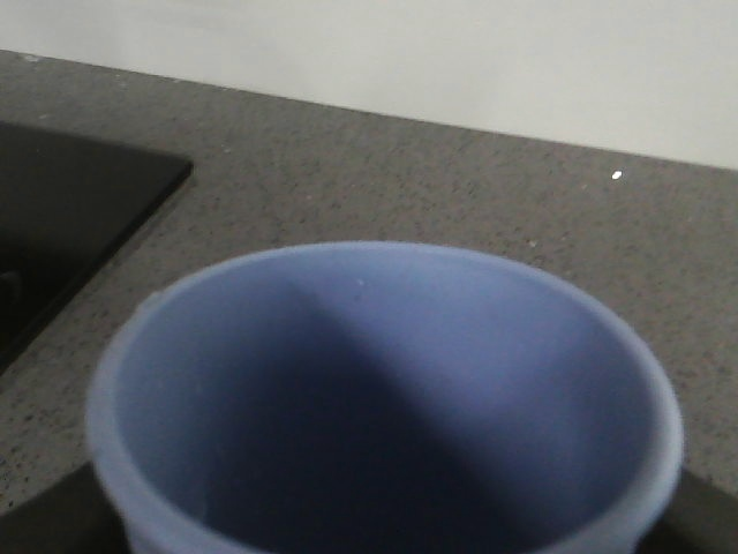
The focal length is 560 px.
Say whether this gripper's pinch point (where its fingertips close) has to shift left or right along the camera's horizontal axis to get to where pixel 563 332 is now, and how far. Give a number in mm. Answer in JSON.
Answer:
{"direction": "right", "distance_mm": 34}

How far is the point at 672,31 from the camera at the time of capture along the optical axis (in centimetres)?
34.6

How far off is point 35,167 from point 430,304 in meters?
0.305

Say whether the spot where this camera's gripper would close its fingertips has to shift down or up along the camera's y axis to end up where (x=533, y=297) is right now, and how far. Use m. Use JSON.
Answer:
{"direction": "up", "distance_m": 0.026}

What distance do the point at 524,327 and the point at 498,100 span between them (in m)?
0.317

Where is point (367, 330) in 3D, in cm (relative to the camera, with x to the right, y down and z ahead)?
(-0.1, 1.4, 11.8)

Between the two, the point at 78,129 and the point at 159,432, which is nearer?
the point at 159,432

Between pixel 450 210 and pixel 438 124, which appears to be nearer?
pixel 450 210

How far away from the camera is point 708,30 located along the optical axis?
1.120ft

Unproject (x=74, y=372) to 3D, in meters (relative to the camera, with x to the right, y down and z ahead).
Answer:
(-0.122, 0.044, 0.232)

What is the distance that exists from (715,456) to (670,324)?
0.067 metres

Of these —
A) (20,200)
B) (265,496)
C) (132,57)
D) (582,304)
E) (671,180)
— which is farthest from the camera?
(132,57)

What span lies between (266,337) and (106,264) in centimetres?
20.5

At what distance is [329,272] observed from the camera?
0.370ft

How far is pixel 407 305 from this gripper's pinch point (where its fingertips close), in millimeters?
24

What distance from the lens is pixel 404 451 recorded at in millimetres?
125

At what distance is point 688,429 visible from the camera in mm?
224

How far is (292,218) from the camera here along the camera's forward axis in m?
0.312

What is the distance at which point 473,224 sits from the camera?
0.315 metres

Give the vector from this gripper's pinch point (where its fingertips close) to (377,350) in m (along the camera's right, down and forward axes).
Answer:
(0.000, -0.014, 0.002)

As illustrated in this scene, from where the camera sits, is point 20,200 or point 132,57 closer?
point 20,200

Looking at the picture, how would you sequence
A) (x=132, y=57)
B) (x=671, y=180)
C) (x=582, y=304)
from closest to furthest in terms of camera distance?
(x=582, y=304)
(x=671, y=180)
(x=132, y=57)

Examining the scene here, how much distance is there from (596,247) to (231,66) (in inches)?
11.33

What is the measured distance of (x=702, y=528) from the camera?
0.213ft

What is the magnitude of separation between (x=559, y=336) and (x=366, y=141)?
0.290 m

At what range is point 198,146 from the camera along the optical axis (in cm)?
36.3

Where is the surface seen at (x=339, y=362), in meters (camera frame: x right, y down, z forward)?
(-0.007, 0.021, 0.118)
